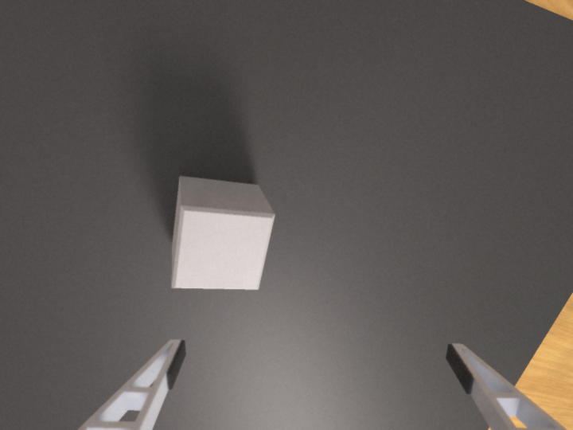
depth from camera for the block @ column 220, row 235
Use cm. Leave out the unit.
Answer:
14.0
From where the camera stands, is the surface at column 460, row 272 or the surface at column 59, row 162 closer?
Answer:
surface at column 59, row 162
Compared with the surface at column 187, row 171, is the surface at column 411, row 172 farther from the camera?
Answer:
Yes.
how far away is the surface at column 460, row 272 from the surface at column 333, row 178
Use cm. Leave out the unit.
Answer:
11.9
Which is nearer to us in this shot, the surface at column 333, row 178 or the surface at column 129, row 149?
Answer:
surface at column 129, row 149
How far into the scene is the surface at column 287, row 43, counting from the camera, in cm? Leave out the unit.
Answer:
15.2
